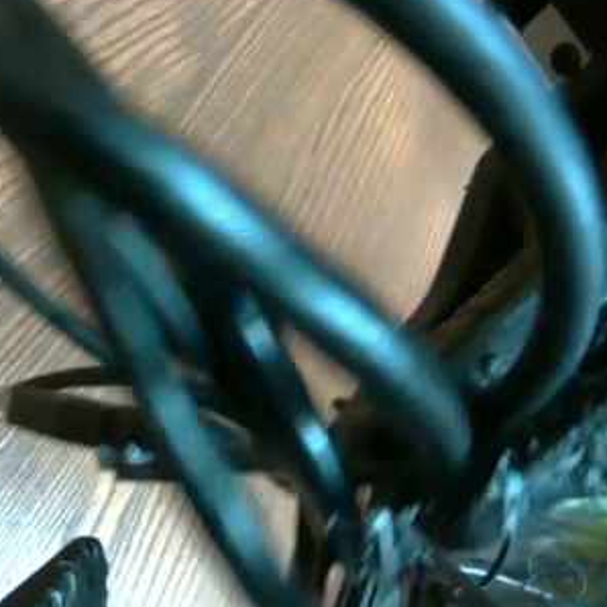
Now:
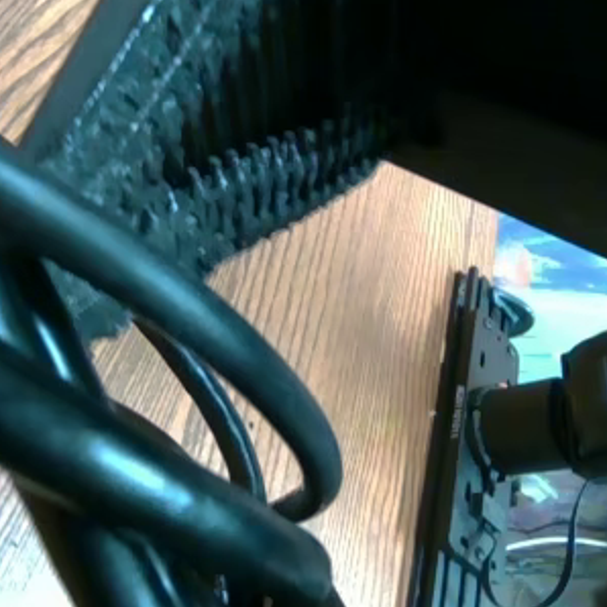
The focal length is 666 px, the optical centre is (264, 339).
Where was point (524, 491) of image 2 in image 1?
hidden
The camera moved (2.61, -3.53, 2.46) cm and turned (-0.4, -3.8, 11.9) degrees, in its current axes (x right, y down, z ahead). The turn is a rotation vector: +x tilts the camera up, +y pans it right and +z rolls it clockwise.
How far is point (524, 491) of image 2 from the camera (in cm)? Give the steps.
Same point in image 1: hidden, so can't triangulate
Depth ≈ 46.3 cm
